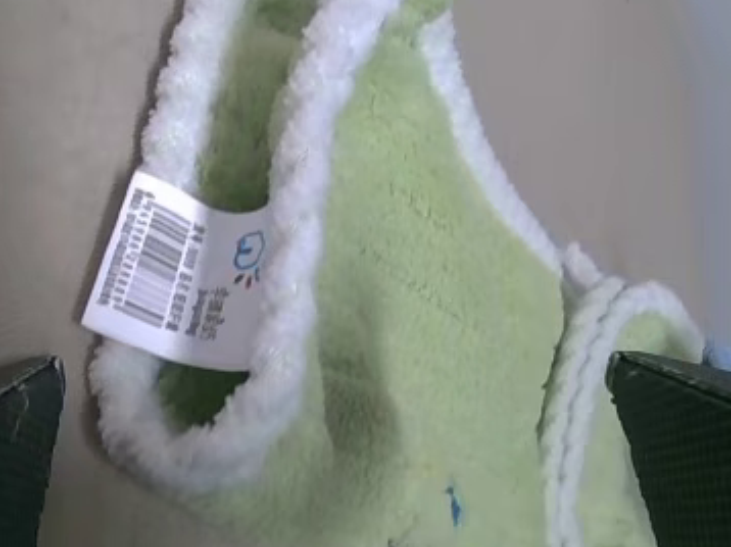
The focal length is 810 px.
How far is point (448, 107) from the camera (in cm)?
16.6
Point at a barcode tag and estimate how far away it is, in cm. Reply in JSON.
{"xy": [176, 268], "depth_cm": 11.3}
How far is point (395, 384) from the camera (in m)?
0.14
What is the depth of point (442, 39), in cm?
15.9
